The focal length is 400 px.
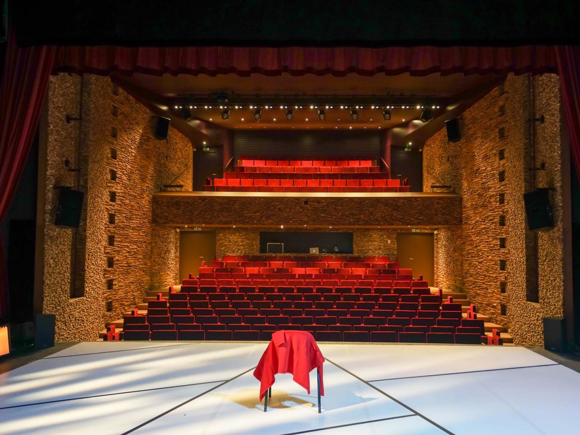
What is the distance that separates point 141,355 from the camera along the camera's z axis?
15.8ft

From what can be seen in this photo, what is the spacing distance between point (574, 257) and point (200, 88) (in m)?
8.12

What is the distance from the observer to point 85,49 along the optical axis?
5244 millimetres

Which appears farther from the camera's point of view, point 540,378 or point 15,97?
point 15,97

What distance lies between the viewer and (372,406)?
10.6 feet

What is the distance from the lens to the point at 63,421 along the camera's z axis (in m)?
2.99

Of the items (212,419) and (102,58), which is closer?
(212,419)

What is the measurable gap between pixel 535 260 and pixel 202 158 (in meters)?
9.63

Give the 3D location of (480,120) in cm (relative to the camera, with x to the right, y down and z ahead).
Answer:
(409, -208, 856)

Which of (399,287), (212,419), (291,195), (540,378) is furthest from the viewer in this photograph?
(291,195)

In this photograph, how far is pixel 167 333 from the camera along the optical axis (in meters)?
6.55

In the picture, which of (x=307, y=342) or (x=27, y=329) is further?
(x=27, y=329)

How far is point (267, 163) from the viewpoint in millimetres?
13256

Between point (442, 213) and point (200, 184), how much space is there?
726 centimetres

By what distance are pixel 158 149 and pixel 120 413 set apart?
794 cm

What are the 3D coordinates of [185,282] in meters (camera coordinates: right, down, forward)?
(-2.19, 1.37, 8.51)

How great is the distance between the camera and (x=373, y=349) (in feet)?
16.8

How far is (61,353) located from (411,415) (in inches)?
164

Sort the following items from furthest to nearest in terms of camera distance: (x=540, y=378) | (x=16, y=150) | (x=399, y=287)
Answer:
(x=399, y=287) → (x=16, y=150) → (x=540, y=378)

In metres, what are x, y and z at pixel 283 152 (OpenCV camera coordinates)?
(-0.22, -2.24, 13.87)

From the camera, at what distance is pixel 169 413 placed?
312 centimetres

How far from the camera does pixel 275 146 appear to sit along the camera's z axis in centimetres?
1387

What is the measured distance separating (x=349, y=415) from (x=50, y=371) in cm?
316
